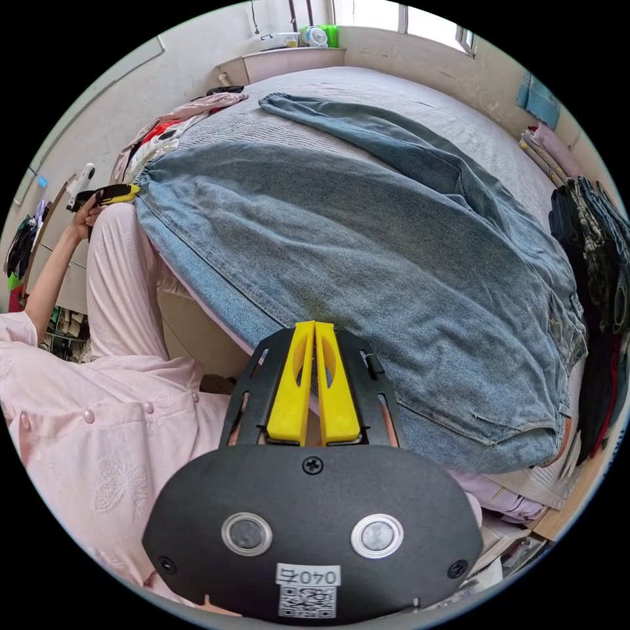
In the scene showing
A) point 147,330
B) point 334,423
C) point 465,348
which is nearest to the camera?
point 334,423

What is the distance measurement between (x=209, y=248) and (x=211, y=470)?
0.829ft

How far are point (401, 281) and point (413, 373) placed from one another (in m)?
0.09

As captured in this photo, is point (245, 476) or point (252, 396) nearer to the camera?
point (245, 476)

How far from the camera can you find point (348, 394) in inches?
2.83

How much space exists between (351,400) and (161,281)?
0.64 meters

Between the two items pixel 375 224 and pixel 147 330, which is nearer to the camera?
pixel 375 224

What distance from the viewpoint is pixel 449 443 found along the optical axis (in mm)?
140

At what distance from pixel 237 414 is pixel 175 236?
0.31 metres

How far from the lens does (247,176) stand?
220 mm

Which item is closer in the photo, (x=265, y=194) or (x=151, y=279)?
(x=265, y=194)

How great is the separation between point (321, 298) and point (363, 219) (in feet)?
0.35

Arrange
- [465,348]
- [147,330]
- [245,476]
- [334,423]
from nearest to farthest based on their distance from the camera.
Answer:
[245,476] → [334,423] → [465,348] → [147,330]

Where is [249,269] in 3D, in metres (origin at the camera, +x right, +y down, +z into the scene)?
(-0.073, -0.062, 0.202)

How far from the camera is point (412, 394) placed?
0.16 meters

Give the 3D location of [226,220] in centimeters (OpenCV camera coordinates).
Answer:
(-11.9, -14.0, 21.6)

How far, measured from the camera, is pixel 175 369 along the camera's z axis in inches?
12.22

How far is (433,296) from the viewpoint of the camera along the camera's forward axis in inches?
6.76

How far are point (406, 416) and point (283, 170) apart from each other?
332 millimetres

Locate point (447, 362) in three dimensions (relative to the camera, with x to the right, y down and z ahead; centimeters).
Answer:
(13.8, 4.1, 15.8)

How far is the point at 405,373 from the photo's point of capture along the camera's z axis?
6.39 inches

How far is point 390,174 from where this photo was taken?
0.16 metres

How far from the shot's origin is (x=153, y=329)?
352mm
